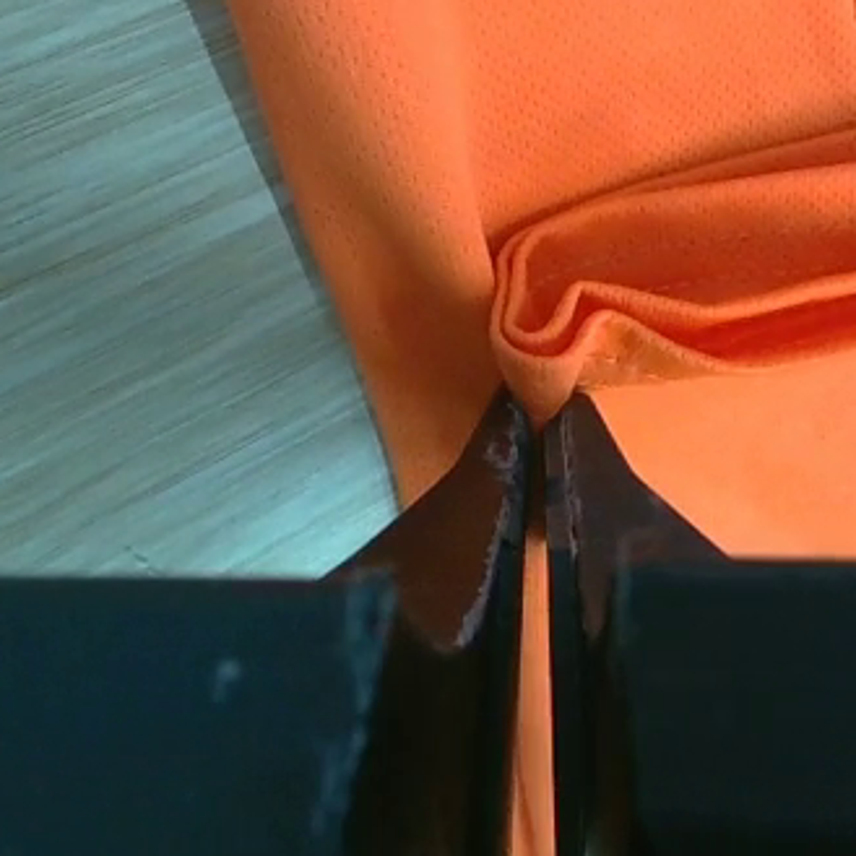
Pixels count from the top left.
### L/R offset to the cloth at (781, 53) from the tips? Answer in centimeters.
Right by 3.6 cm

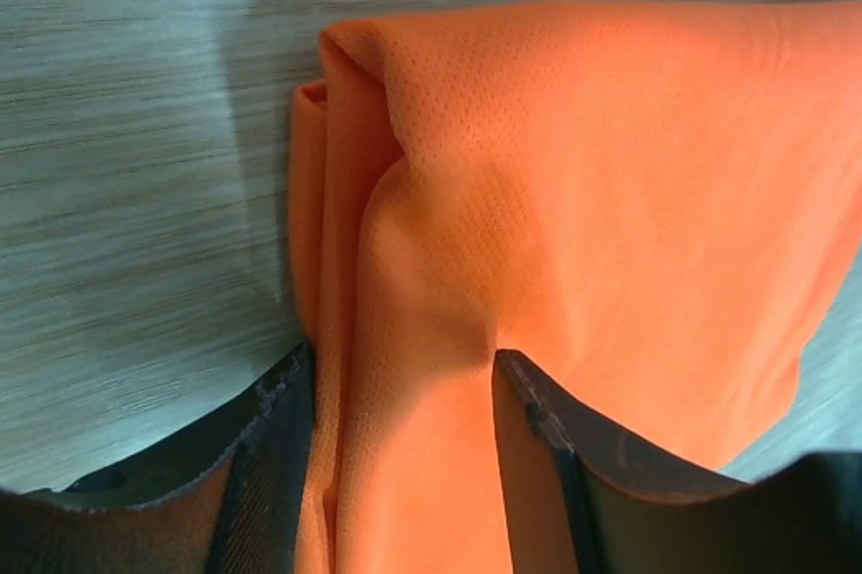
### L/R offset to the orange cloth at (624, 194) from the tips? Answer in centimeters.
Right by 5.1 cm

